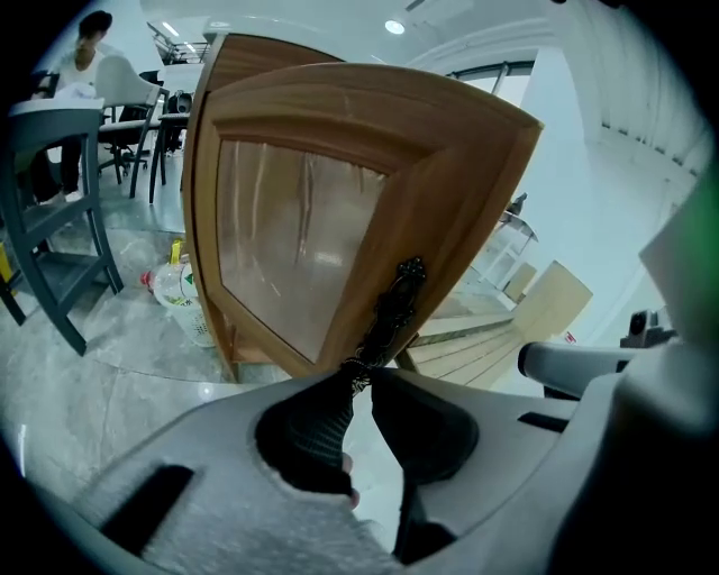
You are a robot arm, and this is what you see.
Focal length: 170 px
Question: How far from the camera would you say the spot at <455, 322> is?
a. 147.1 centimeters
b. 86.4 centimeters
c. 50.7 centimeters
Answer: b. 86.4 centimeters

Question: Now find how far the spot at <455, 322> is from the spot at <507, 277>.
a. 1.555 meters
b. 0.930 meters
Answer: a. 1.555 meters

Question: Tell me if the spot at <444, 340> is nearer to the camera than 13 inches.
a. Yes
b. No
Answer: b. No

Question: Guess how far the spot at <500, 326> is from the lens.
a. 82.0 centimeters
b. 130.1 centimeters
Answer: b. 130.1 centimeters

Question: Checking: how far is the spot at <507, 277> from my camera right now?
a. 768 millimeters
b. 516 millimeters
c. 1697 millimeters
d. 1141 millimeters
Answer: c. 1697 millimeters

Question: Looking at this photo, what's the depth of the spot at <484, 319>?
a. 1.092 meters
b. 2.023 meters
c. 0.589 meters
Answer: a. 1.092 meters

